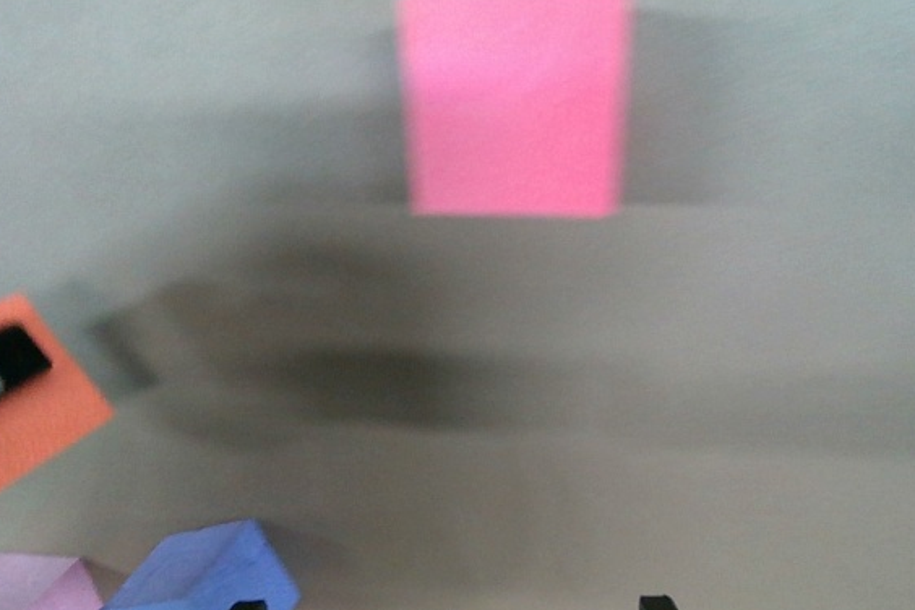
Question: By the rule that equal-sized things look smaller with distance, which of two equal-sized objects at these positions would seem largest, the pink block at column 515, row 75 or the light blue block at column 205, row 570?
Answer: the pink block

Question: Taking x to grow rightward, would the offset dx = x_object - x_centre for the orange block at column 57, row 408 be negative or positive?
Answer: negative

Question: Which is horizontally closer to the image's left edge, the pink block at column 515, row 75 or the orange block at column 57, row 408?
Answer: the orange block

Question: For the slowest grab of the light blue block at column 205, row 570, should the gripper parked at the left or right edge of the picture be used?
Answer: right

Question: Advising a photographer using on-camera flash on two matching objects: which risks being overexposed, the pink block at column 515, row 75 or the light blue block at column 205, row 570?
Answer: the pink block

Question: If someone who confuses left with right were asked to point at the object on the left here, which would they point at, the pink block at column 515, row 75 or the light blue block at column 205, row 570?
Answer: the pink block

